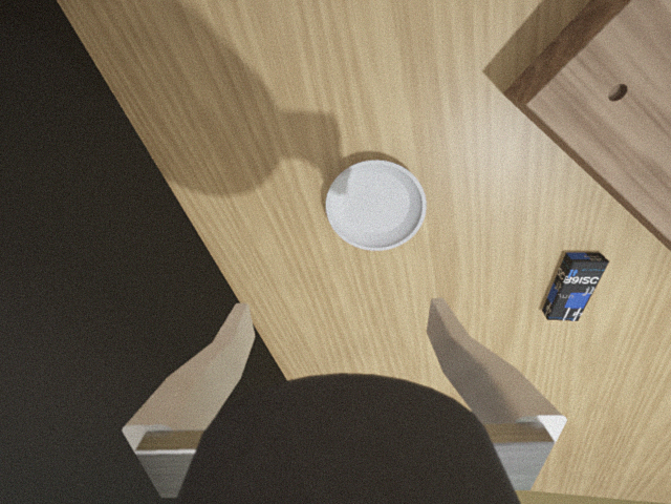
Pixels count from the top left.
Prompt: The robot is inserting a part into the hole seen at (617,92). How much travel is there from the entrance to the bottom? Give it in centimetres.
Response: 0.5 centimetres

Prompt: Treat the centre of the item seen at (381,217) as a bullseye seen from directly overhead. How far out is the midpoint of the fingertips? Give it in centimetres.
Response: 1.0 centimetres

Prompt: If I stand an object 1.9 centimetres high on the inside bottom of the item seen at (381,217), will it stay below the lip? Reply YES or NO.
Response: NO

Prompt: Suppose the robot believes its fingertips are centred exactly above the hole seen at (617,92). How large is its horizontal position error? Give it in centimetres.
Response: 14.6 centimetres

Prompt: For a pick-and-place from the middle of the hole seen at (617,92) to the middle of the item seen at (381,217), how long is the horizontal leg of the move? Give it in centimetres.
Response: 13.7 centimetres

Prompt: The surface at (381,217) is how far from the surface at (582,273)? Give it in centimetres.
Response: 15.9 centimetres

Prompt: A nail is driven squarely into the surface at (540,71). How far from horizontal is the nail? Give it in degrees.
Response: 0°

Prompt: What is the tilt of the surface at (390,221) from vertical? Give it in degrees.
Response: 90°

